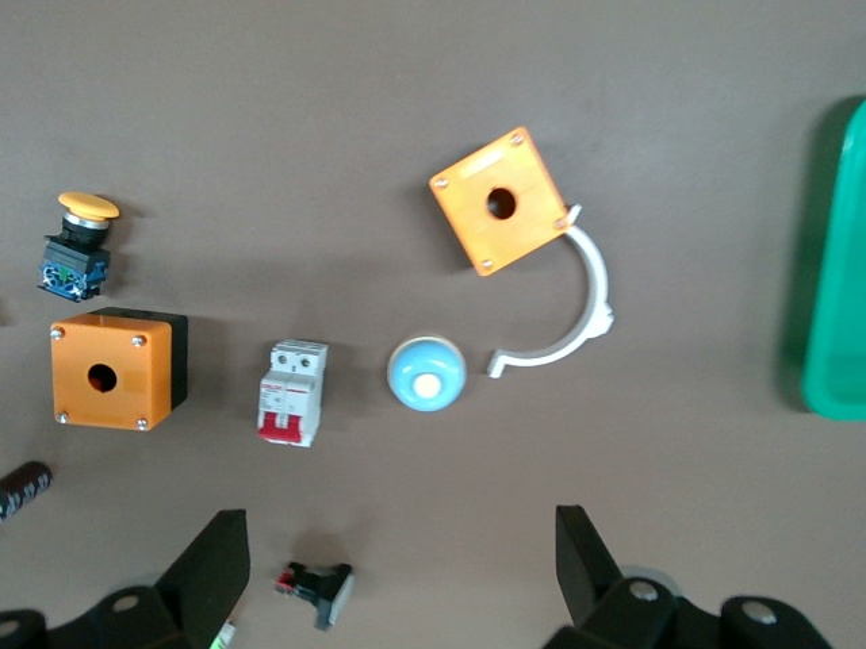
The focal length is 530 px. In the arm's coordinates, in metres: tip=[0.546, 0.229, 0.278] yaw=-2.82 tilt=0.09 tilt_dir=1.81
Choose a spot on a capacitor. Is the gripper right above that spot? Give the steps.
Capacitor: pixel (29, 480)
Spot straight below the gripper: (422, 327)
Error right in the picture ≈ -0.333 m
Error up in the picture ≈ -0.124 m
Picture right, in the arm's axes = (cos(yaw), sin(yaw)) = (cos(-2.82), sin(-2.82)) = (-0.949, -0.316)
Picture up, in the arm's axes = (-sin(yaw), cos(yaw)) = (0.316, -0.949)
Move = error right × picture right + error up × picture up = -0.333 × (-0.949, -0.316) + (-0.124) × (0.316, -0.949) = (0.277, 0.223) m
Target = tip + move = (0.546, 0.229) + (0.277, 0.223) = (0.823, 0.452) m
Length of the move = √(0.277² + 0.223²) = 0.356 m
Lined up (within 0.02 m)? 0.356 ≥ 0.02, so no
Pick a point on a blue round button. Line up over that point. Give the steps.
Blue round button: pixel (425, 368)
Spot straight below the gripper: (422, 327)
Error right in the picture ≈ 0.003 m
Error up in the picture ≈ -0.025 m
Picture right, in the arm's axes = (cos(yaw), sin(yaw)) = (cos(-2.82), sin(-2.82)) = (-0.949, -0.316)
Picture up, in the arm's axes = (-sin(yaw), cos(yaw)) = (0.316, -0.949)
Move = error right × picture right + error up × picture up = 0.003 × (-0.949, -0.316) + (-0.025) × (0.316, -0.949) = (-0.011, 0.023) m
Target = tip + move = (0.546, 0.229) + (-0.011, 0.023) = (0.535, 0.252) m
Length of the move = √((-0.011)² + 0.023²) = 0.025 m
Lined up before moving (within 0.02 m)? 0.025 ≥ 0.02, so no
